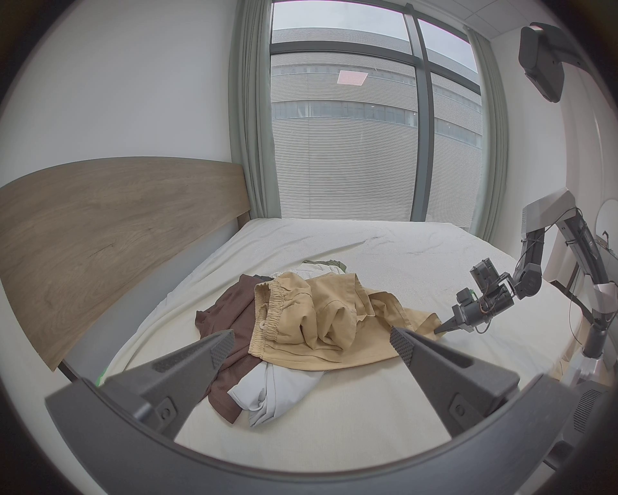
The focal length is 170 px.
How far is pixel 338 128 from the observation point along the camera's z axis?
1.25 m

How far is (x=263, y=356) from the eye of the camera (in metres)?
0.28

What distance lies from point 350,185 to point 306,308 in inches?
53.95

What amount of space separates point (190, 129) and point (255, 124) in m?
0.56

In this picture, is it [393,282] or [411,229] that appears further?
[411,229]

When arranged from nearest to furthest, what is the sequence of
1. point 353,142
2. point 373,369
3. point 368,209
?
point 373,369, point 353,142, point 368,209

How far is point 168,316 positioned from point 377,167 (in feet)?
5.62

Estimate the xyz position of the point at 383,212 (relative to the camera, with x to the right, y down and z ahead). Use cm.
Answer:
(74.0, -34.4, 153.1)

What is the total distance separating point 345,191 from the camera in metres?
1.46

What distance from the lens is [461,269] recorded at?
1.989 ft

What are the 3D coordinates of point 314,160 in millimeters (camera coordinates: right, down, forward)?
(59, -758, 1355)

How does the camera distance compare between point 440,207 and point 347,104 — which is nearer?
point 347,104

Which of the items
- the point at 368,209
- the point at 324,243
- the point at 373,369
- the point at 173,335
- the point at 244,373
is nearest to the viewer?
the point at 244,373

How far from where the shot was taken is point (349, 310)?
0.32 m

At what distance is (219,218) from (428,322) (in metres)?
1.05

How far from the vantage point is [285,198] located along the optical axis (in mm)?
1476

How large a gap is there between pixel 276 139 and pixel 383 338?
155.6 cm

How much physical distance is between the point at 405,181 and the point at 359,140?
0.60 m

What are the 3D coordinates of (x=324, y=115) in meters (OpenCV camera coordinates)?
(0.138, -1.136, 1.200)

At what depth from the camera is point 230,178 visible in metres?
1.05

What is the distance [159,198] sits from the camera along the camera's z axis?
47.9cm

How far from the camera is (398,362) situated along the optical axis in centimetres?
29.9
